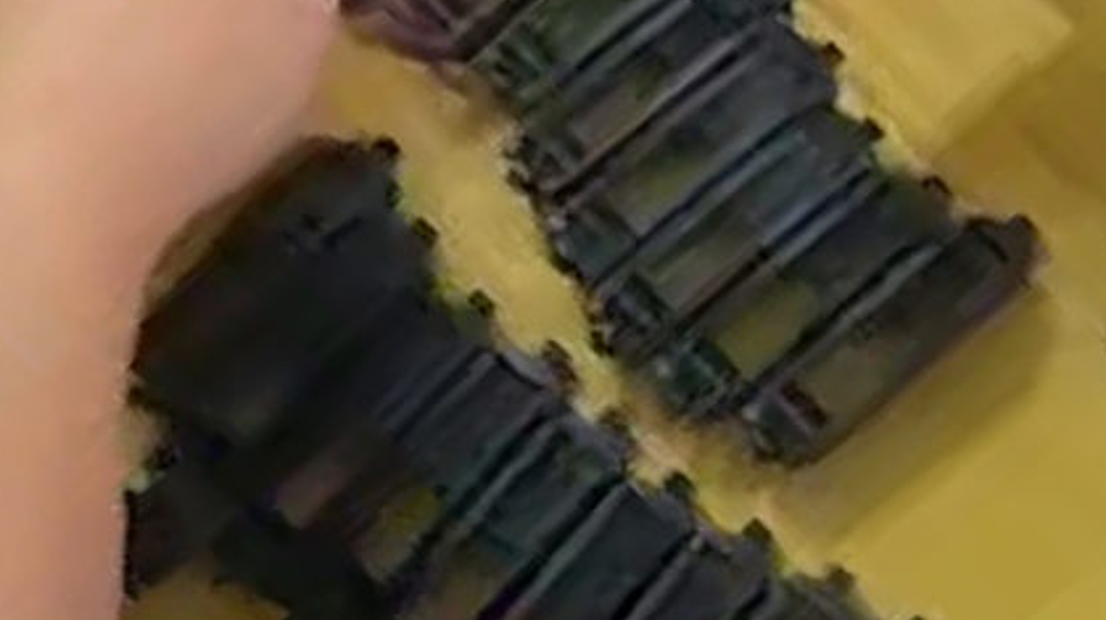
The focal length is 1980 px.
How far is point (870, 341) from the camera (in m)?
0.40
